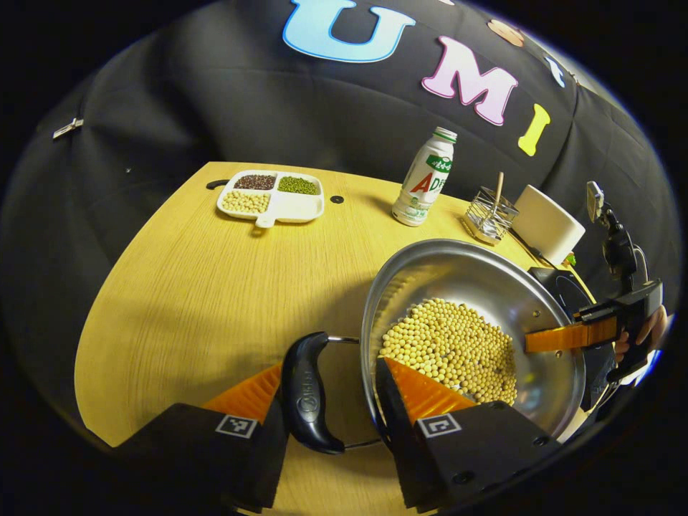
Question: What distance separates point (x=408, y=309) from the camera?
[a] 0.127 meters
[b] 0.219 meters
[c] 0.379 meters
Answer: [b]

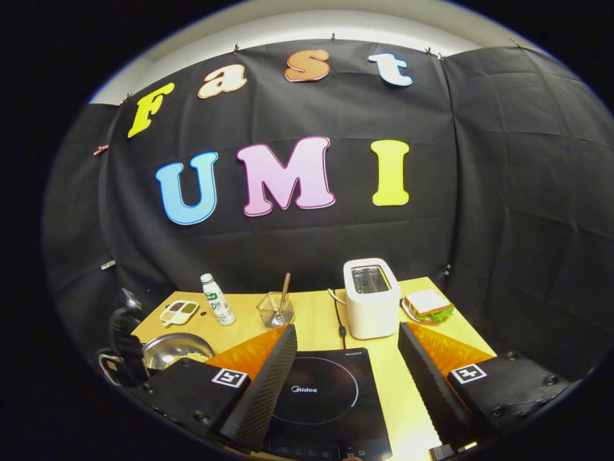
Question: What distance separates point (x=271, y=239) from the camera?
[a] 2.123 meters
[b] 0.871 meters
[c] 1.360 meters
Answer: [b]

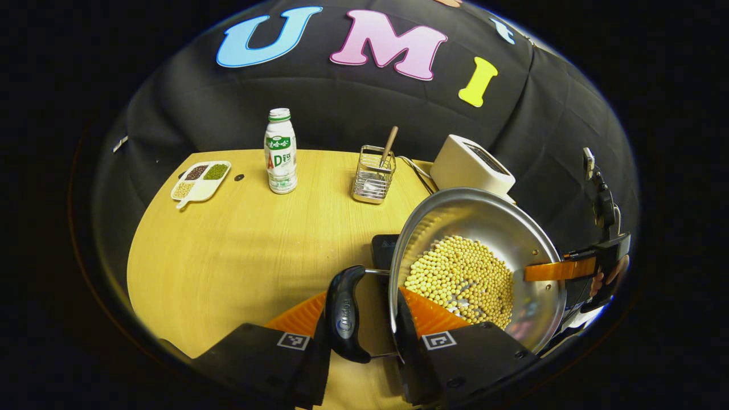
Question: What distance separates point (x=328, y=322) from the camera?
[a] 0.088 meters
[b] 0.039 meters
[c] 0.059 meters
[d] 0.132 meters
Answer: [a]

